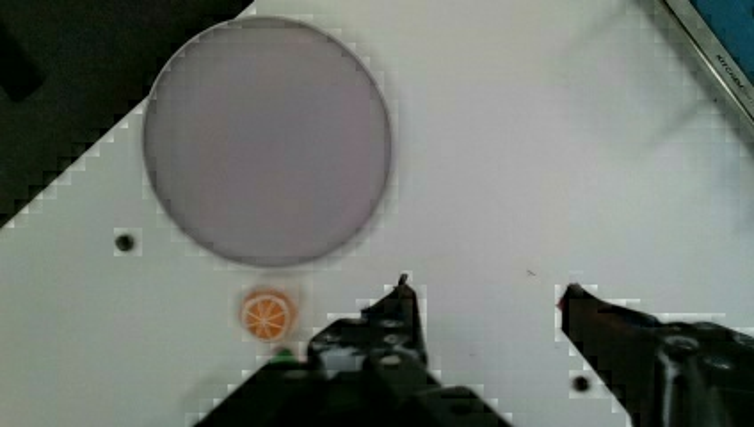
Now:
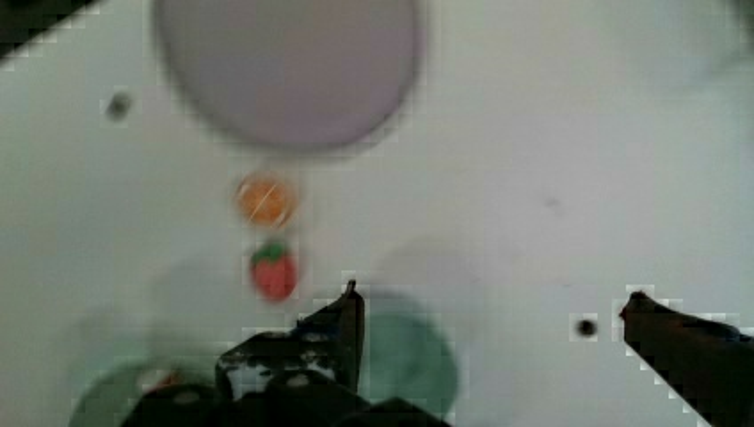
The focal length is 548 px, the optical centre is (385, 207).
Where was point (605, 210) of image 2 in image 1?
[578, 79]
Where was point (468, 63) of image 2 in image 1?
out of view
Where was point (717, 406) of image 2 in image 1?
on the gripper
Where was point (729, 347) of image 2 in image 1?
on the gripper
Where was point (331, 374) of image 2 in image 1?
on the gripper
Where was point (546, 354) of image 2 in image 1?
[545, 216]
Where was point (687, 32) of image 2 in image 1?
out of view
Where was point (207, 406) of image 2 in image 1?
on the gripper
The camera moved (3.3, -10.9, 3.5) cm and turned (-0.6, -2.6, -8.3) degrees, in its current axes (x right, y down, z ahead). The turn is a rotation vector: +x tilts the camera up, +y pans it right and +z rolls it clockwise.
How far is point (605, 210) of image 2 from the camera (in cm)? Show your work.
Same point in image 1: (578, 79)
Lens distortion: small
Corrected for the turn = (578, 79) rotated by (0.6, 2.6, 8.3) degrees = (624, 102)
Disparity in y = 102 - 210 = -108 px
Pixels from centre = 102 - 207 = -105 px
Depth = (focal length * move down - pixels from centre * move ahead) / disparity = (548 * (-10.9) - (-105) * 3.5) / (-108) = (-5973.2 - (-367.5)) / (-108) = -5605.7 / (-108) = 51.9 cm
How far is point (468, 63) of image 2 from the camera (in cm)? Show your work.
Same point in image 1: out of view, so can't triangulate
Depth by eye: about 52.4 cm
